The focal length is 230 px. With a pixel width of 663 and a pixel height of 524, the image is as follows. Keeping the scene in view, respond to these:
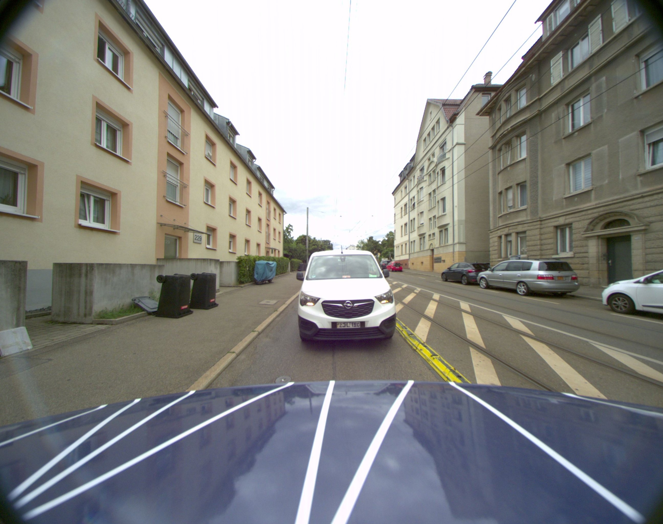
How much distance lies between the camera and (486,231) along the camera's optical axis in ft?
73.5

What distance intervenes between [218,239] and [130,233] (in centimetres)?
637

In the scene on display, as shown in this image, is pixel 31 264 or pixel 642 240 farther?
pixel 642 240

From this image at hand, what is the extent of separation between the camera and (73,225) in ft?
21.5

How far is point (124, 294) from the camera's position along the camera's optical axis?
5.59 metres

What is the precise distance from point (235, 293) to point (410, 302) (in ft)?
25.0

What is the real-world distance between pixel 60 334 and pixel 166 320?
67.2 inches

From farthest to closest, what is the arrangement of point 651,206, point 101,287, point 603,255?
point 603,255, point 651,206, point 101,287

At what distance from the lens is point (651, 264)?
9123 mm

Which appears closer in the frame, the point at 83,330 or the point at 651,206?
the point at 83,330

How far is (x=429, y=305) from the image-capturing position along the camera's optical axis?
8.54 meters

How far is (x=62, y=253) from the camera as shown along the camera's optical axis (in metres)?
6.33

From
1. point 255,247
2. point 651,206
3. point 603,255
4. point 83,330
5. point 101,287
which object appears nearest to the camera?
point 83,330

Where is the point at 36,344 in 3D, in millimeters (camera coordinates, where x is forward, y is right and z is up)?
(4084, -5191, -1399)

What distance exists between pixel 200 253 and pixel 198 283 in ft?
24.1

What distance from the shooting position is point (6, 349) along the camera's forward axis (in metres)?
3.34

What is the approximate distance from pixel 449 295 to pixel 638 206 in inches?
321

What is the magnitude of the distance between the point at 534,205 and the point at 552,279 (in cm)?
769

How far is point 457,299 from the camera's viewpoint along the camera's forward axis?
31.6 feet

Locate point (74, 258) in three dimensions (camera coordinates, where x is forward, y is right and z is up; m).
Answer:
(6.61, -7.33, 0.17)

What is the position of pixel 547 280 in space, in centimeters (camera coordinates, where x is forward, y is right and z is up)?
(921, 849, -62)

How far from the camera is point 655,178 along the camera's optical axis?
9.04 m

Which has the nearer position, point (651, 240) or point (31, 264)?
point (31, 264)
